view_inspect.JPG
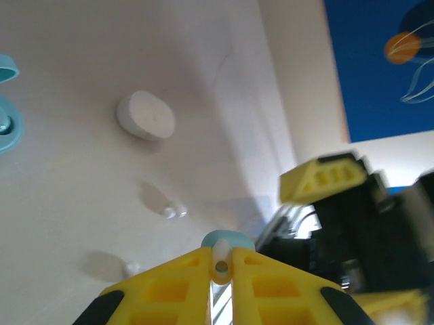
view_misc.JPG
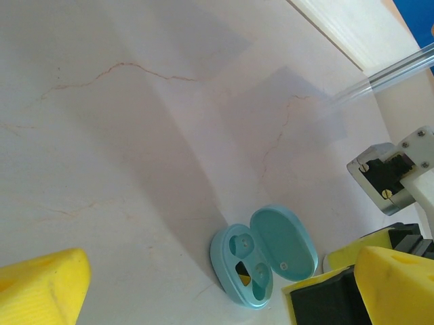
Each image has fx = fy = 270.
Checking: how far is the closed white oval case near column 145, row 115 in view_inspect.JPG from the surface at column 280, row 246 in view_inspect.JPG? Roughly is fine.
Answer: ~13 in
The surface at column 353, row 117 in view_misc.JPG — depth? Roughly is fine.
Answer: ~21 in
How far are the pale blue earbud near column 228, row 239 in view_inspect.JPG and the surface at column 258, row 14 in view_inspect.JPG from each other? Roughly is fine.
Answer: ~25 in
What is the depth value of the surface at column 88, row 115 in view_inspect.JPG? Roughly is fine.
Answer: ~9 in
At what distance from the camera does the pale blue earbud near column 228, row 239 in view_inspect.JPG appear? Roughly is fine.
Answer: ~4 in
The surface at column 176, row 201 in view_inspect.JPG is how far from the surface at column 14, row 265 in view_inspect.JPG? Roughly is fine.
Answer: ~6 in
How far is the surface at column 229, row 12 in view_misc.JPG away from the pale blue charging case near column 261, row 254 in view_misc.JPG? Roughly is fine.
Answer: ~11 in
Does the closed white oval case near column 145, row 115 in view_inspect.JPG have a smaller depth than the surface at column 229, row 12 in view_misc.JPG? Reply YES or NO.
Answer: YES
